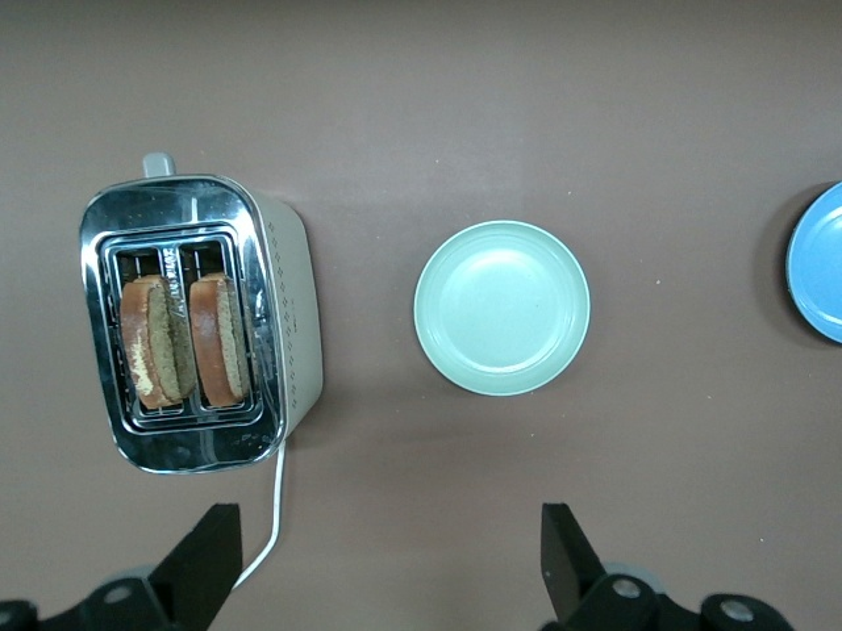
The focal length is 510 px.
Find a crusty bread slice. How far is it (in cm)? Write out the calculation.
Location: (215, 309)
Opposite edges: (209, 275), (228, 405)
Span in pixels = √((228 − 209)² + (405 − 275)²) = 131 px
Real span ≈ 10.3 cm
Depth = focal length × real span / span in pixels = 510 × 10.3 / 131 = 40.1 cm
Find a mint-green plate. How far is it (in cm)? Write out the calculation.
Location: (501, 295)
Opposite edges: (415, 308), (590, 308)
Span in pixels = 590 − 415 = 175 px
Real span ≈ 19.8 cm
Depth = focal length × real span / span in pixels = 510 × 19.8 / 175 = 57.7 cm
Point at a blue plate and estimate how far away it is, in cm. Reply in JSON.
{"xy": [813, 257], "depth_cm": 58.6}
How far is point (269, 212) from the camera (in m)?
0.450
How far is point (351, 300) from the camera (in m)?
0.596
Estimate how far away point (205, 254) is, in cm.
42.0
